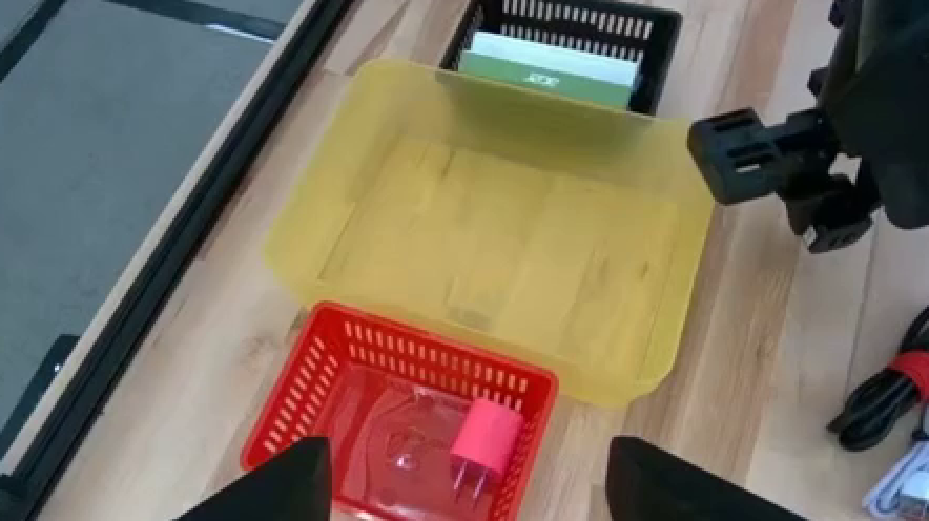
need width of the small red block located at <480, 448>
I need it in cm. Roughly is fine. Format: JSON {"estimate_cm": 3}
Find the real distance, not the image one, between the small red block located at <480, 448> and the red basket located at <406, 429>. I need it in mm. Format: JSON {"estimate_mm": 59}
